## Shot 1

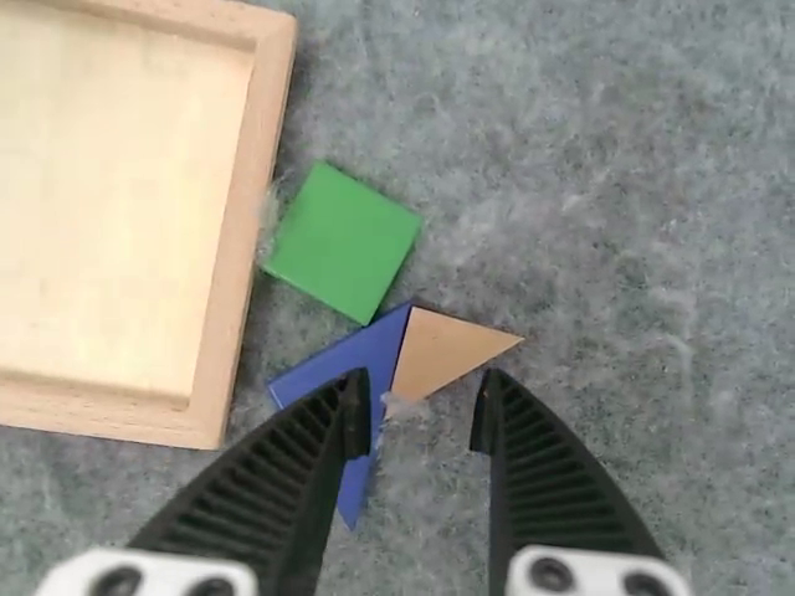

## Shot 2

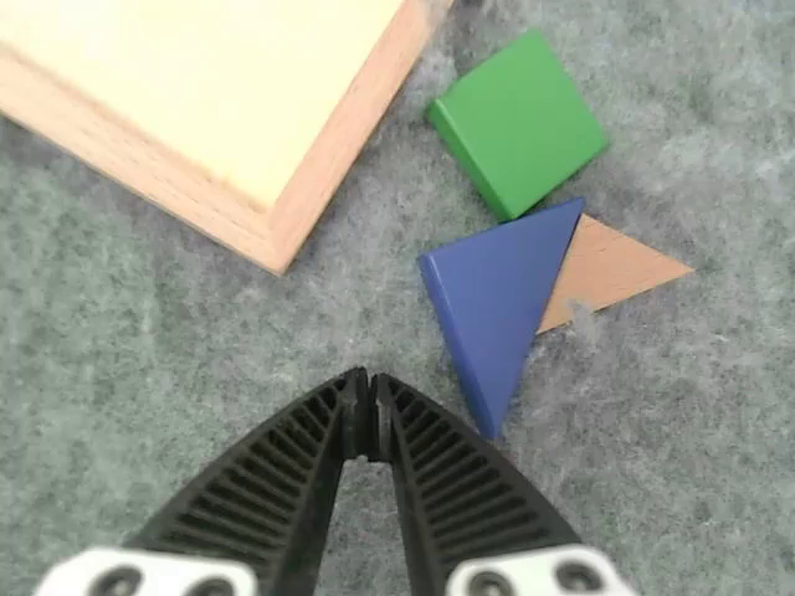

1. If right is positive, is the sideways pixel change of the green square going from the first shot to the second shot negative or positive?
Positive
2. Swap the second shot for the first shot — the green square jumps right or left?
Left
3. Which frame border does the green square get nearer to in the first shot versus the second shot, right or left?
Left
